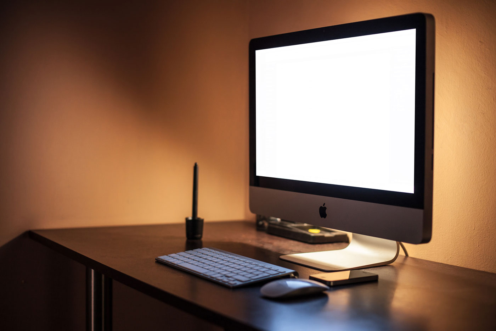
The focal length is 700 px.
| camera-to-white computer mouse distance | 106 cm |
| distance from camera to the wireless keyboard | 121 cm |
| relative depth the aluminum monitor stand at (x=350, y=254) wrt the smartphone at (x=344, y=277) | 21 cm |
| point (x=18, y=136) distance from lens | 162 cm |
